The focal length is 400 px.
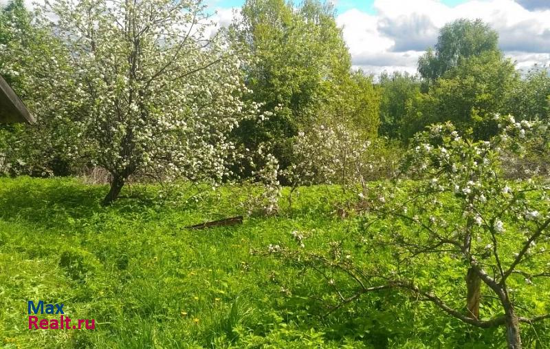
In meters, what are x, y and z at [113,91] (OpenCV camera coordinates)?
(-3.57, -1.83, 8.80)

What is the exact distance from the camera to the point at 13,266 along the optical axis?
6098 millimetres

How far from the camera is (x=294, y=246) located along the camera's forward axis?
23.9ft

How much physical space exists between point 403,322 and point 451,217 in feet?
16.3

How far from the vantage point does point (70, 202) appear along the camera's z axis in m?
10.6

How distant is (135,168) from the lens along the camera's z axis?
10039 mm

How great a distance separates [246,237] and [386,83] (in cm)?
5961

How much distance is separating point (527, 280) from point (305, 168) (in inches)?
301

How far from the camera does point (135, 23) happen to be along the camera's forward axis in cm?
947

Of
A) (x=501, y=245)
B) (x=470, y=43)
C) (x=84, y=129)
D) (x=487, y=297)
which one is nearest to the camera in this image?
(x=487, y=297)

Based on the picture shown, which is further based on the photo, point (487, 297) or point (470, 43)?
point (470, 43)

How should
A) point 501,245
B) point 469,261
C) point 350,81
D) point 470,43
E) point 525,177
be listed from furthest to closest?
point 470,43
point 350,81
point 525,177
point 501,245
point 469,261

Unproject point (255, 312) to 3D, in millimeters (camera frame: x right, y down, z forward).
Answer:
(-229, 1608, 4648)

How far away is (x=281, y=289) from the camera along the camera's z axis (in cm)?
486

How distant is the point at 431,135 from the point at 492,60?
2945 centimetres

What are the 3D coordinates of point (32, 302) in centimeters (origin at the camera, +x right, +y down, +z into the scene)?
(-315, 166, 517)

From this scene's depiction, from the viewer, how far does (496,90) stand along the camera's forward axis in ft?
79.4

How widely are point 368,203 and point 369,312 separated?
1325 mm

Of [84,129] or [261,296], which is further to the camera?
[84,129]

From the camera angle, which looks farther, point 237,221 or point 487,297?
point 237,221

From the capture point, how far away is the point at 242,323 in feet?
14.3

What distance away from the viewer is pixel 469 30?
43.8m

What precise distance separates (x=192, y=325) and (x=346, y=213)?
17.6 ft
